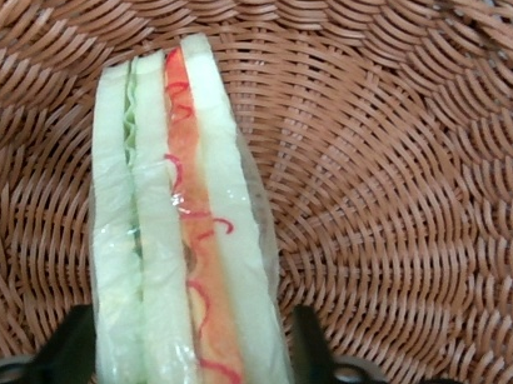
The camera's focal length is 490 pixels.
sideways + vertical offset from gripper axis to the reddish-brown wicker basket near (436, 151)
Round it.
10 centimeters to the right, then 5 centimeters up

What distance along the pointing axis separates the jaws from the reddish-brown wicker basket? Round it.
6 centimeters

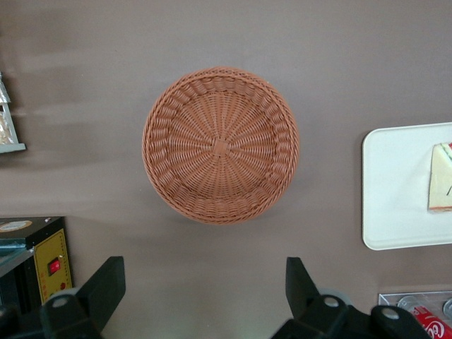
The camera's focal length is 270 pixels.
sideways + vertical offset from gripper axis to the reddish-brown wicker basket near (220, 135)
Round it.
0 centimeters to the right, then 6 centimeters up

What distance along the pointing axis separates the jaws from the reddish-brown wicker basket? Round it.
40 centimeters

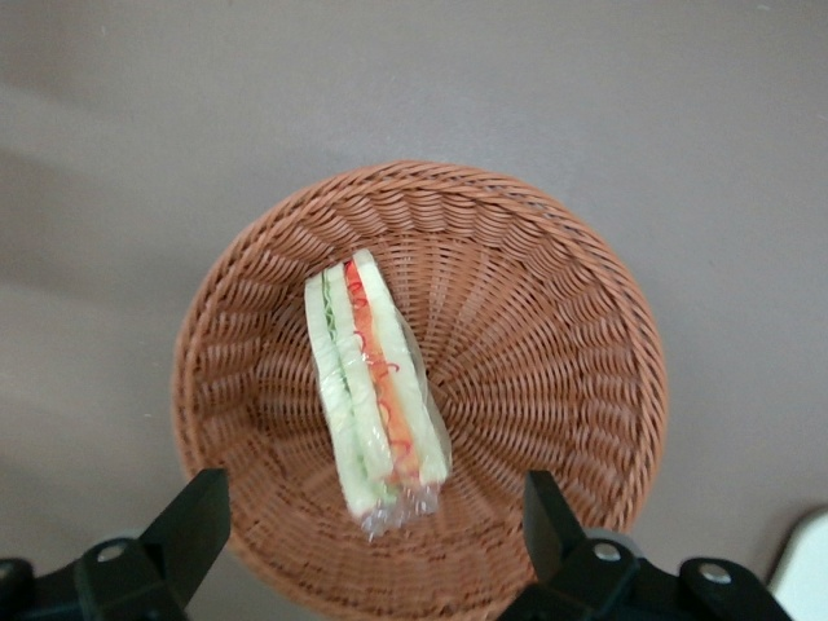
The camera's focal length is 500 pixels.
sideways + vertical offset from gripper axis to the reddish-brown wicker basket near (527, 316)
Round it.
8 centimeters to the right, then 3 centimeters up

What distance along the pointing axis separates the jaws from the reddish-brown wicker basket? Round it.
17 centimeters

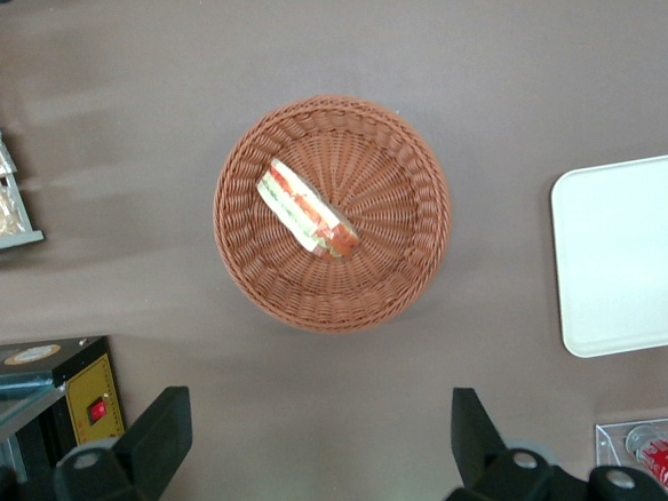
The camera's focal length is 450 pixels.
sideways + vertical offset from gripper axis to the reddish-brown wicker basket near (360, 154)
Round it.
2 centimeters to the right, then 11 centimeters up

What distance along the pointing axis separates the jaws from the reddish-brown wicker basket? Round it.
43 centimeters

